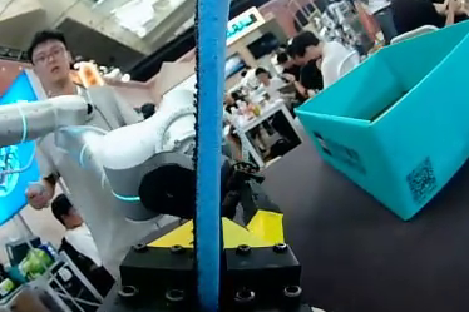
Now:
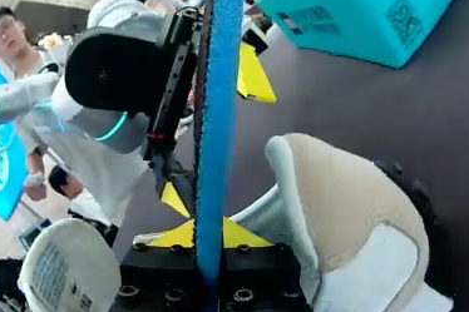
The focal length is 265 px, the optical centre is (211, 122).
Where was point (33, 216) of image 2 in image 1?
[25, 229]
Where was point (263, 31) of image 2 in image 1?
[293, 116]
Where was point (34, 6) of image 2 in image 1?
[79, 27]
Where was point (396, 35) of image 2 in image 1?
[411, 194]
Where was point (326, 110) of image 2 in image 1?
[335, 242]
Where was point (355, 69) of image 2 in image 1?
[369, 207]
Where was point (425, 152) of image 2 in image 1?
[401, 304]
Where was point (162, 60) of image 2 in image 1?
hidden
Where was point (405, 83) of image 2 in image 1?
[406, 236]
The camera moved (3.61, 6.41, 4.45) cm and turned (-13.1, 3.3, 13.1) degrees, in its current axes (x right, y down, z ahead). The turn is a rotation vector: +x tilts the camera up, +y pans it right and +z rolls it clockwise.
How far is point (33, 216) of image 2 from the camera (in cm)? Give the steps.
In image 1: (25, 229)
Lens distortion: too large to triangulate
Estimated depth ~ 211.9 cm
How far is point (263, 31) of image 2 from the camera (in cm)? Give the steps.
In image 1: (293, 116)
Lens distortion: too large to triangulate
Estimated depth ~ 250.9 cm
